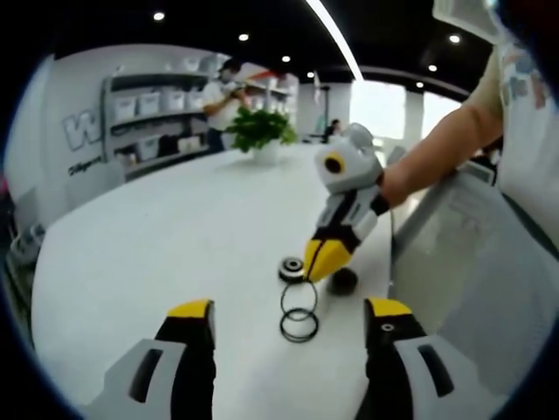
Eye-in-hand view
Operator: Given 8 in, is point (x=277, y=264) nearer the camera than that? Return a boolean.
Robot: false
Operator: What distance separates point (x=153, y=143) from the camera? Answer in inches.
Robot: approx. 67.4 in
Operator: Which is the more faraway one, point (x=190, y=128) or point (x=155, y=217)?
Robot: point (x=190, y=128)
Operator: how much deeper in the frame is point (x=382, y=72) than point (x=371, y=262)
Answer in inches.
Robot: approx. 114.5 in
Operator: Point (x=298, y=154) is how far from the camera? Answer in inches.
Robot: approx. 46.9 in
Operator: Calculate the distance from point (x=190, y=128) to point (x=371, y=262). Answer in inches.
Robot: approx. 116.0 in
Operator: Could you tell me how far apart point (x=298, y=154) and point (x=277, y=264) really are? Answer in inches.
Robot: approx. 40.5 in
